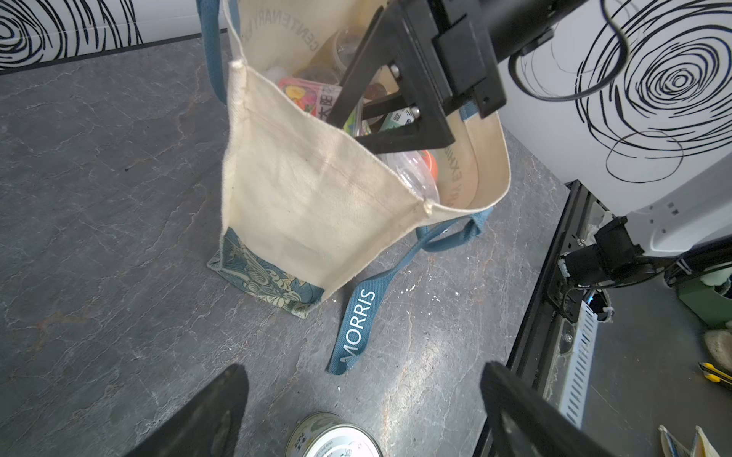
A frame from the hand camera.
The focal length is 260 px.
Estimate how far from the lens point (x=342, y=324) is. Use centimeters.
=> Around 31.8cm
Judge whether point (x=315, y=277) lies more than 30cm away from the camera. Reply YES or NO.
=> NO
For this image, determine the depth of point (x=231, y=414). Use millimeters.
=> Around 84mm
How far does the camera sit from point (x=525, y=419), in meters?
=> Around 0.070m
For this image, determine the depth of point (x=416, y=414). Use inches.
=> Around 12.1in
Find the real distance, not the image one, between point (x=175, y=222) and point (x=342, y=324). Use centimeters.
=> Around 23.0cm
